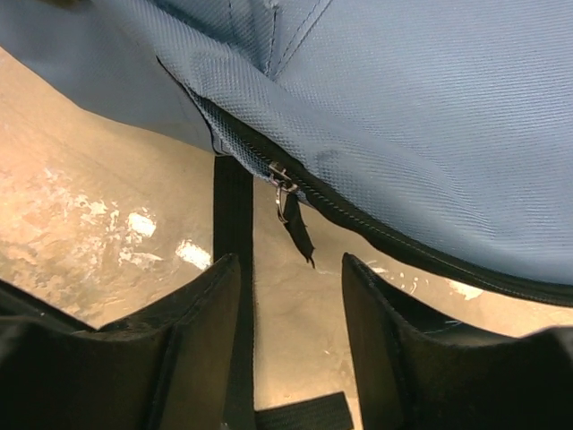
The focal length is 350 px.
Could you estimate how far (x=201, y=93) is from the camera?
10.2cm

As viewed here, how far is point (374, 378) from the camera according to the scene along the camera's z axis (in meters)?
0.090

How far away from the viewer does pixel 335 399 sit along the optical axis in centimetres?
23.4

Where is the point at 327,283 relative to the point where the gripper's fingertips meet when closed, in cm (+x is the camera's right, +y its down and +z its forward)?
(2.4, 2.4, 8.6)

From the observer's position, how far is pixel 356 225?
101mm

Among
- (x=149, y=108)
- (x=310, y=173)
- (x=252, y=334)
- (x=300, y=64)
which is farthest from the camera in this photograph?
(x=252, y=334)

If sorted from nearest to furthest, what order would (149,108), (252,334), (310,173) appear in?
(310,173) < (149,108) < (252,334)

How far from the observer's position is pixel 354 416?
23.5cm

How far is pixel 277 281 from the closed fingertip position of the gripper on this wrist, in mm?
89

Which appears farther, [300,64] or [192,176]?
[192,176]

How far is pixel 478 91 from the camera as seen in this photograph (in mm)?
122

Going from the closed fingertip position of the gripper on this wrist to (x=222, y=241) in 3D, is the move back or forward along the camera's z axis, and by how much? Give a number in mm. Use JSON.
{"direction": "forward", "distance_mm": 85}

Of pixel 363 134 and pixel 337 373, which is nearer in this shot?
pixel 363 134

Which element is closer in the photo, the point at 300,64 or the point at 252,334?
the point at 300,64

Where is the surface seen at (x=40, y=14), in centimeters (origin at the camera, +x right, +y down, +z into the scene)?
(-10.0, -8.2, 13.8)

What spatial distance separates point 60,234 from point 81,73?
124 mm

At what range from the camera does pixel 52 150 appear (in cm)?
23.3

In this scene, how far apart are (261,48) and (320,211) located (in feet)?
0.186

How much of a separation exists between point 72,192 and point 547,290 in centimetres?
26.3

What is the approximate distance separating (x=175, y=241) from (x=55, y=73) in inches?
4.49

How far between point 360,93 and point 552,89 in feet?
0.225

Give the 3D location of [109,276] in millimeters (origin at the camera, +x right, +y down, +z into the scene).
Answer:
(-123, 37, 234)

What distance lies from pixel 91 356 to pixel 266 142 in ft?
0.232

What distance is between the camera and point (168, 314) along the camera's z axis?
0.274ft

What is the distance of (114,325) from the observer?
77 mm

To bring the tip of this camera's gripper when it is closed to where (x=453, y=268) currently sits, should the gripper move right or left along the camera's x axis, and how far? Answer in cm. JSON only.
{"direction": "right", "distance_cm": 5.1}

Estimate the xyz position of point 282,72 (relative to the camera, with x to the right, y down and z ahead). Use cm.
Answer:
(-0.4, -5.0, 11.9)
